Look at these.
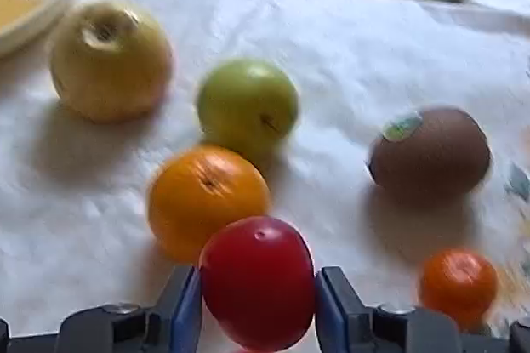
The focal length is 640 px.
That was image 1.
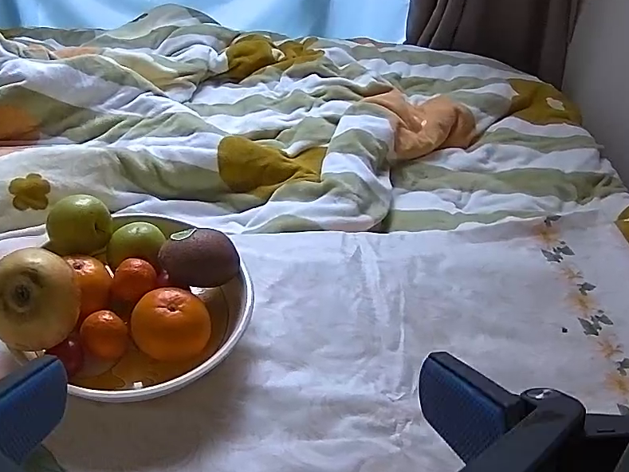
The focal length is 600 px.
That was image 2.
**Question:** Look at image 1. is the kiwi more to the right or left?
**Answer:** right

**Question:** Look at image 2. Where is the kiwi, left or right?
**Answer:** left

